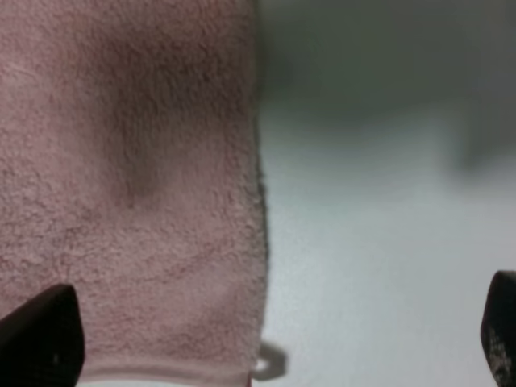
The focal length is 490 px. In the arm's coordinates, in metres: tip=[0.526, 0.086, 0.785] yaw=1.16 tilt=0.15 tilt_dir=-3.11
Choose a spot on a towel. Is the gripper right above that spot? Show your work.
Towel: pixel (131, 205)
Spot straight below the gripper: (280, 244)
Gap right in the image ~ -0.050 m
Gap up in the image ~ 0.015 m
Image right, in the arm's axes = (cos(yaw), sin(yaw)) = (cos(1.16), sin(1.16)) = (0.399, 0.917)
Image up, in the arm's axes = (-sin(yaw), cos(yaw)) = (-0.917, 0.399)
Move = gap right * image right + gap up * image up = -0.050 * (0.399, 0.917) + 0.015 * (-0.917, 0.399) = (-0.034, -0.040) m
New position = tip + move = (0.526, 0.086) + (-0.034, -0.040) = (0.492, 0.046) m
Length of the move = sqrt((-0.034)**2 + (-0.040)**2) = 0.052 m
Lined up (within 0.02 m)? 0.052 >= 0.02, so no
